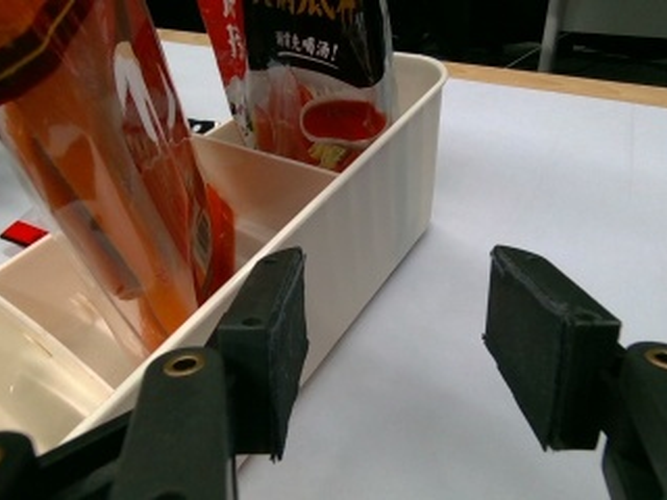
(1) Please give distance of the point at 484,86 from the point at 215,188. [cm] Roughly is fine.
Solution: 25 cm
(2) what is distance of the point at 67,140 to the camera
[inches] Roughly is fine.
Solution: 4 in
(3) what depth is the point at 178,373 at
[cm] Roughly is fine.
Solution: 7 cm
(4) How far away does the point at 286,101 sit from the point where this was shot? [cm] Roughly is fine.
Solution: 22 cm
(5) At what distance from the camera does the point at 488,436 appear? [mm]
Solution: 174 mm
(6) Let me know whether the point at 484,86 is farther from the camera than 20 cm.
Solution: Yes
